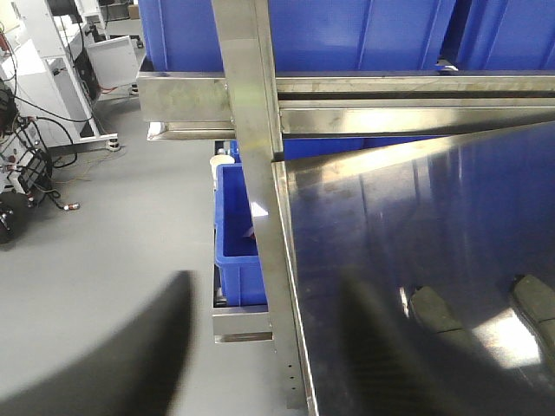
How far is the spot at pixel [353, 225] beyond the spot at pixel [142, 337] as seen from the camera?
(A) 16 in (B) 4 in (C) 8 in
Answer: (A)
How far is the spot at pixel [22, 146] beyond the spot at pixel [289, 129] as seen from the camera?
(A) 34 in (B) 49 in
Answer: (B)
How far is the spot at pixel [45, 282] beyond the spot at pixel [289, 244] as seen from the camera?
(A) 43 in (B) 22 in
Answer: (A)
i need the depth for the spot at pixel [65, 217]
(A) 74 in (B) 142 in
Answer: (A)
